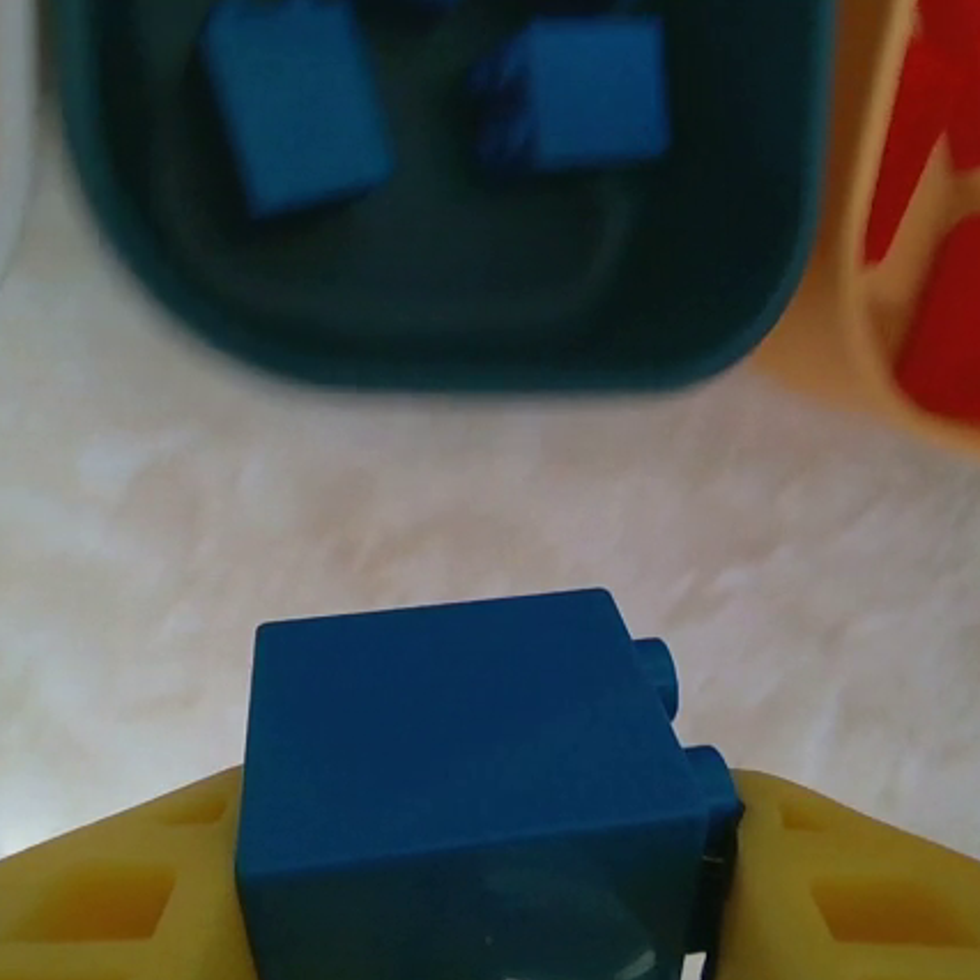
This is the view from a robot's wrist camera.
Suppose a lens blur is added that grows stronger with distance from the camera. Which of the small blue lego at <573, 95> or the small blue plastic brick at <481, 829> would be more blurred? the small blue lego
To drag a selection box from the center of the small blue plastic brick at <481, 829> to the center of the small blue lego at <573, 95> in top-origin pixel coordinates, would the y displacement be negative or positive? negative
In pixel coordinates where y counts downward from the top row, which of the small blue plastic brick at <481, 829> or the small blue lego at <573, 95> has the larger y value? the small blue plastic brick
